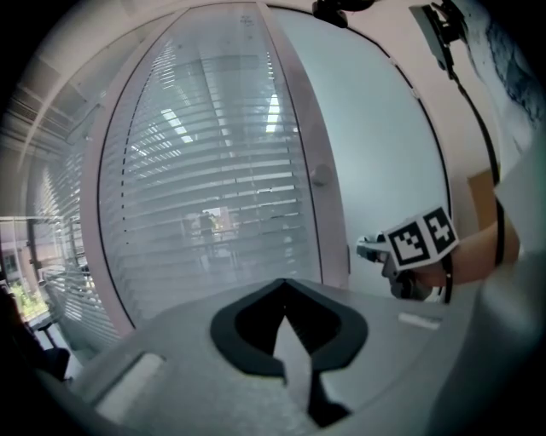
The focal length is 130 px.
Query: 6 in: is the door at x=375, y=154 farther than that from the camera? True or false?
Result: True.
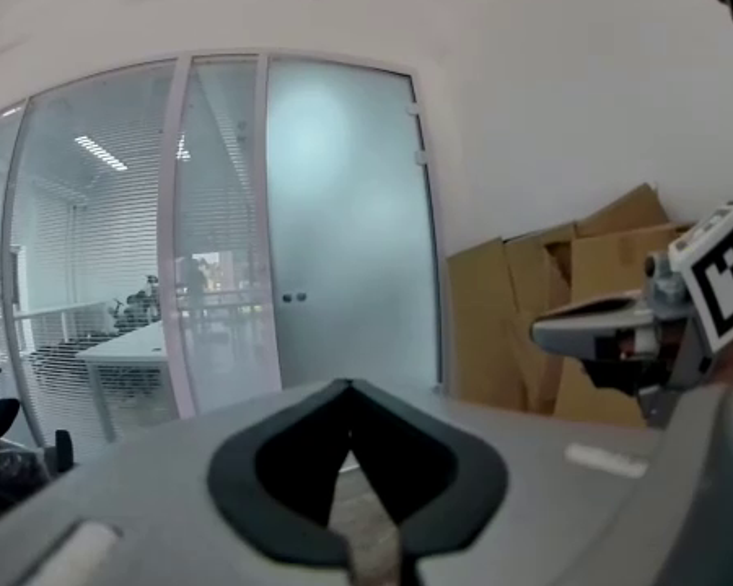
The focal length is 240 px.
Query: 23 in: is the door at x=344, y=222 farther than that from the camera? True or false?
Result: True.
